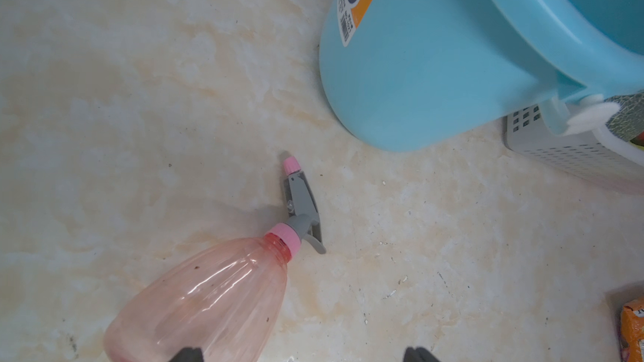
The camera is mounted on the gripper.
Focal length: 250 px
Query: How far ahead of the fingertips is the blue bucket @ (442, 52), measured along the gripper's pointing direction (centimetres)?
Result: The blue bucket @ (442, 52): 10 centimetres.
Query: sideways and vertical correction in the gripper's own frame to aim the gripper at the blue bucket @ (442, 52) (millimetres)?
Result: To center the blue bucket @ (442, 52) on the tool axis, the gripper moves 83 millimetres to the right and 99 millimetres up.
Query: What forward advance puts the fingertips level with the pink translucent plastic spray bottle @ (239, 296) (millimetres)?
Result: Approximately 65 millimetres.
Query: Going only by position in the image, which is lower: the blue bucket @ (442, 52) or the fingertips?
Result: The fingertips are lower in the image.
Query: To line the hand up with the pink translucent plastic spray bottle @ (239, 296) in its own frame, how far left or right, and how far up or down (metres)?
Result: It's 0.04 metres to the left and 0.04 metres down in the gripper's frame.
